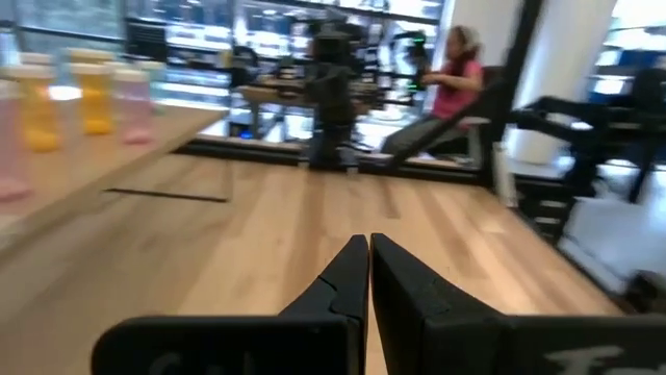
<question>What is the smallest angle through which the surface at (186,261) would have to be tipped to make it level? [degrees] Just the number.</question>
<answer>0</answer>
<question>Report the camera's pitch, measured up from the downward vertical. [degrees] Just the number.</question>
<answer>68</answer>
